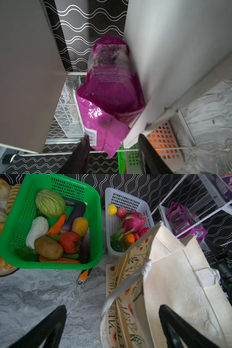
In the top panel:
Q: Can you tell me the distance from the gripper's fingers to the shiny purple snack packet @ x=109, y=93? Tell me briefly.
A: Around 43 mm, I'd say.
